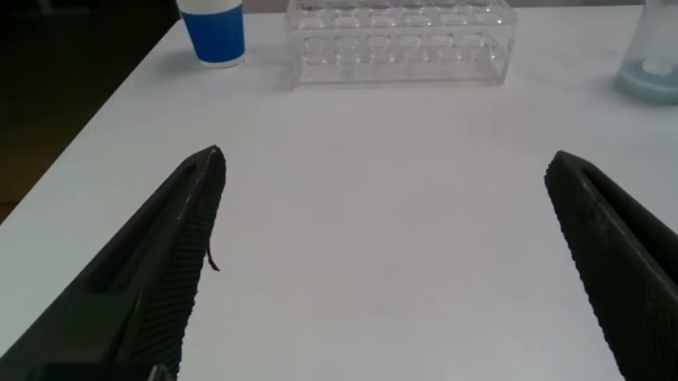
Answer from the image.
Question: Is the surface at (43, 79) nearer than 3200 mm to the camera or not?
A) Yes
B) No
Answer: A) Yes

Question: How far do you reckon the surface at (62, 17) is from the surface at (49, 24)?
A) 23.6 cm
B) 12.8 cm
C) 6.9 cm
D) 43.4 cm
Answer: B) 12.8 cm

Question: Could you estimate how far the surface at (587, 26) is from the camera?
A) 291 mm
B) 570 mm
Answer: B) 570 mm

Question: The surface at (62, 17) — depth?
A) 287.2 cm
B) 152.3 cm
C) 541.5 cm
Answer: A) 287.2 cm

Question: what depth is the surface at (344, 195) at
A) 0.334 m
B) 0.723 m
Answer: A) 0.334 m

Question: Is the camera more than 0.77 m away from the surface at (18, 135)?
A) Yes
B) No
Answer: A) Yes

